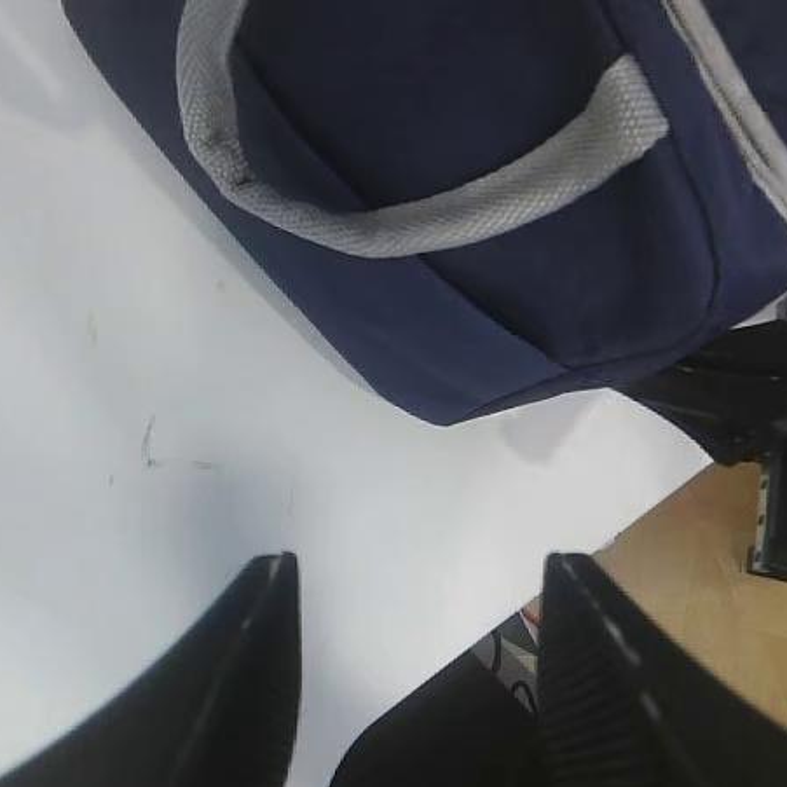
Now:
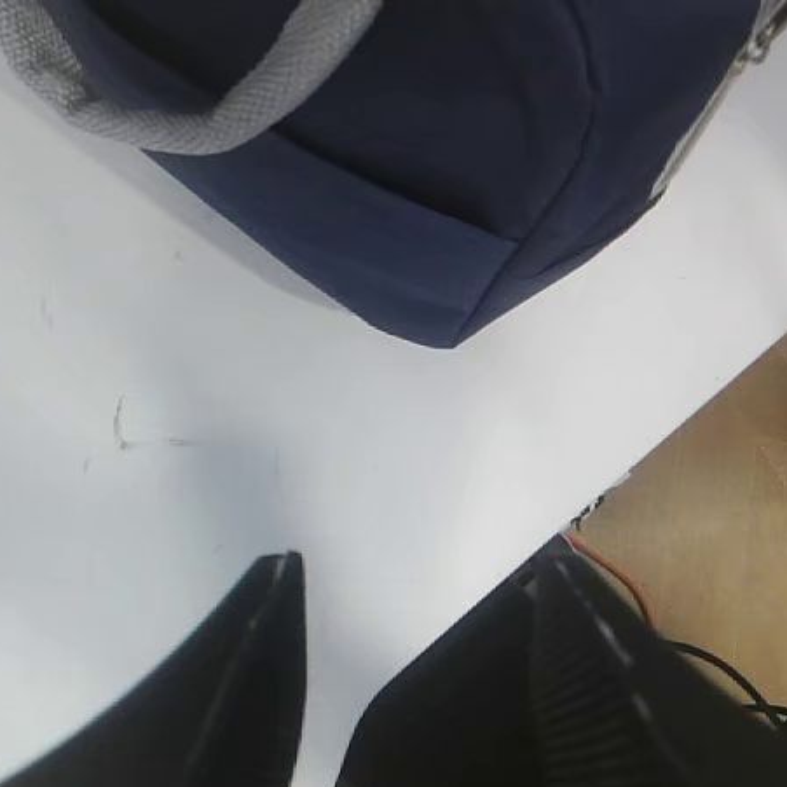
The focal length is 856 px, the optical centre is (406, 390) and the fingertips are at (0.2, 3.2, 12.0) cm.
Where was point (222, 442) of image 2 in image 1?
[242, 470]
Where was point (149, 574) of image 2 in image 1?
[159, 590]
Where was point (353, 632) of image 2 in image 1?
[344, 662]
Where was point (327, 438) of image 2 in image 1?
[335, 478]
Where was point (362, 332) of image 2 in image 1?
[370, 399]
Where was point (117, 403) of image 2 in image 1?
[148, 423]
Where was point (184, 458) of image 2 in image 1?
[205, 481]
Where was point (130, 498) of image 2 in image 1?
[150, 514]
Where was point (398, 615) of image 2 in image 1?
[385, 652]
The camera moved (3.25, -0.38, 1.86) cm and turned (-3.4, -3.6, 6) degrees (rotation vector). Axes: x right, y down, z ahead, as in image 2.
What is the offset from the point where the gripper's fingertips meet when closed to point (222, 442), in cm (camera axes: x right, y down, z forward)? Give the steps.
Same point in image 1: (242, 470)
Lens distortion: small
Without the rotation = (242, 470) rotated by (3.4, 3.6, -6) degrees = (304, 432)
Shift in x = 304 - 222 = 82 px
Pixels from centre = 304 - 406 = -102 px
Depth = (focal length * move right - pixels from centre * move ahead) / shift = (856 * 3.25 - (-102) * 1.86) / 82 = (2782 - (-189.72)) / 82 = 2971.72 / 82 = 36.2 cm
Right of the camera = (x - centre x) * depth / focal length = (222 - 406) * 36.2 / 856 = -7.8 cm
Down from the camera = (y - centre y) * depth / focal length = (442 - 390) * 36.2 / 856 = 2.2 cm
From the fingertips = (right, down, depth) - fingertips = (-7.8, 2.2, 36.2) - (0.2, 3.2, 12.0) = (-8.0, -1.0, 24.2) cm
Between the fingers? no
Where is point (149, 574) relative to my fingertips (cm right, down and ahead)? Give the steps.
Same point in image 1: (159, 590)
Lens distortion: small
Without the rotation = (159, 590) rotated by (3.4, 3.6, -6) degrees = (238, 556)
Shift in x = 238 - 149 = 89 px
Pixels from centre = 238 - 406 = -168 px
Depth = (focal length * move right - pixels from centre * move ahead) / shift = (856 * 3.25 - (-168) * 1.86) / 89 = (2782 - (-312.48)) / 89 = 3094.48 / 89 = 34.8 cm
Right of the camera = (x - centre x) * depth / focal length = (149 - 406) * 34.8 / 856 = -10.4 cm
Down from the camera = (y - centre y) * depth / focal length = (574 - 390) * 34.8 / 856 = 7.5 cm
From the fingertips = (right, down, depth) - fingertips = (-10.4, 7.5, 34.8) - (0.2, 3.2, 12.0) = (-10.6, 4.3, 22.8) cm
Between the fingers? no
